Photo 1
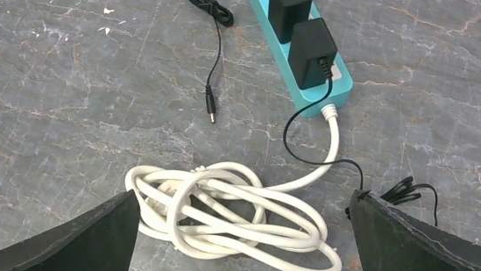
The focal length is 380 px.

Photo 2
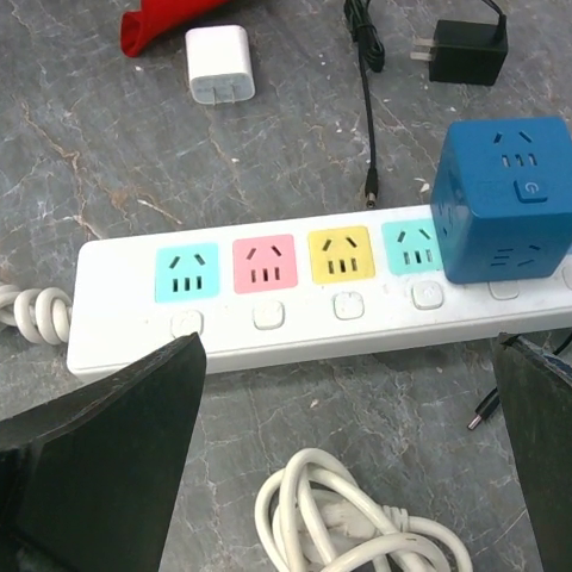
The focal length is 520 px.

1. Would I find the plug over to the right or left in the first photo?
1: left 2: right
2
